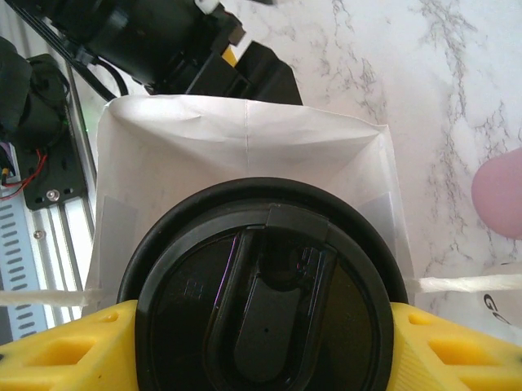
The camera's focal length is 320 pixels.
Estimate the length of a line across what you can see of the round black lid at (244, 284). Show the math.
Physical span ≈ 8.1 cm
Endpoints: (122, 284), (403, 284)
Apparent span = 403 - 122 = 281 px
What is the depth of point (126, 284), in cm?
9.3
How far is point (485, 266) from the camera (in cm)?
37.5
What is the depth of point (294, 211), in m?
0.083
